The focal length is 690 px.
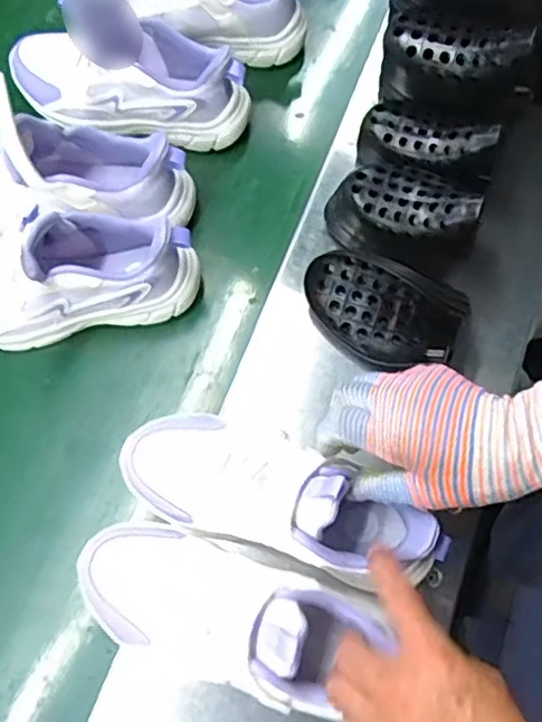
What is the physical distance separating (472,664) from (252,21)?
2.018ft

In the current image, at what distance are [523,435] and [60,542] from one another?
39.2 cm

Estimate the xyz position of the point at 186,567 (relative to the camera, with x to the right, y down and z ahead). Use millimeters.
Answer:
(-63, 152, 523)

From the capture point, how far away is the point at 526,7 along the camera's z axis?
0.57 meters

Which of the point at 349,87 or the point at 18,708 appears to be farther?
the point at 349,87

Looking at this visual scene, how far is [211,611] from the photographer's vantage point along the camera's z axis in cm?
51.7

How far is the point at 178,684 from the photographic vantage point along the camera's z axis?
1.731ft

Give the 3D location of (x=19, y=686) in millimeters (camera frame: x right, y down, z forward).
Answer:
(-201, 259, 571)

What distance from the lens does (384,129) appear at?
61.3 centimetres

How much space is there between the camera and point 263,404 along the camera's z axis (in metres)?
0.59

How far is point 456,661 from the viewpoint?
386 millimetres

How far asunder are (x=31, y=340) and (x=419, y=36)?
445mm

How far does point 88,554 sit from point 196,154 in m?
0.41

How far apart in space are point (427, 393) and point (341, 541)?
161mm

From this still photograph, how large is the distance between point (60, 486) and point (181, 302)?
19.4 centimetres

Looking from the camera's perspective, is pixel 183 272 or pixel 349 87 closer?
pixel 183 272

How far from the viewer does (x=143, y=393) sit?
0.63m

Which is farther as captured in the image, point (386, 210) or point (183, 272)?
point (183, 272)

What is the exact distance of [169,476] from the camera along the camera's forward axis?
53.6 cm

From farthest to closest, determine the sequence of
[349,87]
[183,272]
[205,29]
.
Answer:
[349,87] → [205,29] → [183,272]

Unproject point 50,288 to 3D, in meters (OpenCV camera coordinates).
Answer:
(-0.188, -0.062, 0.585)

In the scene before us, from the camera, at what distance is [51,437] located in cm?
61.7

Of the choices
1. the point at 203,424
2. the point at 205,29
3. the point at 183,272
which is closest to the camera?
the point at 203,424
